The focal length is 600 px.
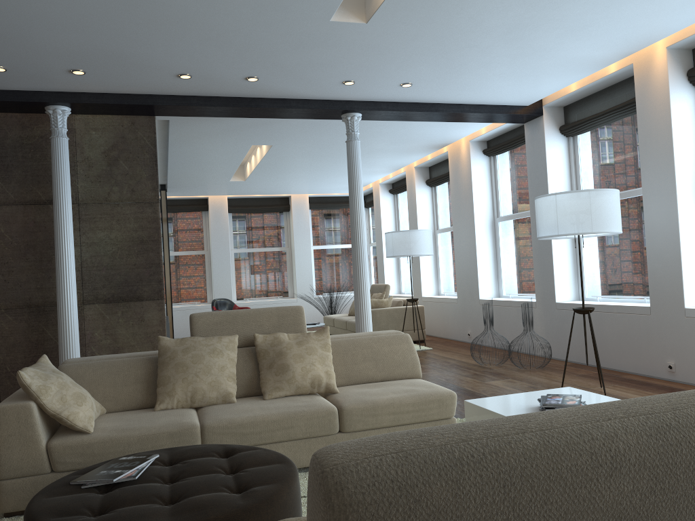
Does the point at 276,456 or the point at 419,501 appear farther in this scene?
the point at 276,456

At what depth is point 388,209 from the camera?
12589mm

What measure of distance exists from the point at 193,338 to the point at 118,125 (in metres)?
3.22

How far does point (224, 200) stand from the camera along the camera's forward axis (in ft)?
43.1

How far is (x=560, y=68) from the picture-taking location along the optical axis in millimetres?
5755

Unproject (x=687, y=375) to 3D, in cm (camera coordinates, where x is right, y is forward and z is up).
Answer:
(300, 532, -102)

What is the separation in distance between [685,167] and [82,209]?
18.7 ft

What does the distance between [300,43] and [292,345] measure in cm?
242

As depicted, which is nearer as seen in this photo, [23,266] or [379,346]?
[379,346]

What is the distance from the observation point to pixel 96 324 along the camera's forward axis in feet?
19.7

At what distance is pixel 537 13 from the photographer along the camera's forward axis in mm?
4460

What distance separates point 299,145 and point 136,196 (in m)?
2.91

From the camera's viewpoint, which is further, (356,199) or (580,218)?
(356,199)

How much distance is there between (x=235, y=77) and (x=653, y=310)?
4443 mm

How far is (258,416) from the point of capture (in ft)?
11.2

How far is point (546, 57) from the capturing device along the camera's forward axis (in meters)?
5.43

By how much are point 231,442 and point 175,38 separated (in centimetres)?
301

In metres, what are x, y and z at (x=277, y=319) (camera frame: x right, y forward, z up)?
(-0.49, 4.17, -0.41)

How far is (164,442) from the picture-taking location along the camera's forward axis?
3.23 metres

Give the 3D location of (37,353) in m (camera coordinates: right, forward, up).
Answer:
(-3.00, 5.84, -0.90)

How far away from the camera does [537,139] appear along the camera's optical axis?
7252 mm

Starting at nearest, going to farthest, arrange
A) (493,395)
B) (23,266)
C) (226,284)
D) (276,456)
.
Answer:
(276,456) < (493,395) < (23,266) < (226,284)

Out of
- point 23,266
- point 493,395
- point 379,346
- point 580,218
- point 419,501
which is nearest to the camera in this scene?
point 419,501
